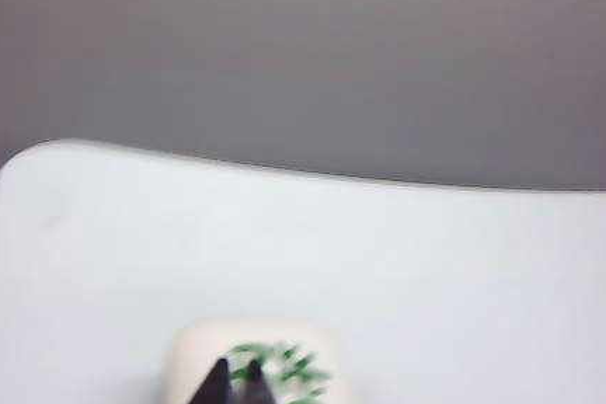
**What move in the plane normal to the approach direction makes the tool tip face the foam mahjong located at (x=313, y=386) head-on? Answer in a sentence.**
The planar move that aligns the end effector with the foam mahjong located at (x=313, y=386) is 1.5 centimeters to the right and 15.7 centimeters down.

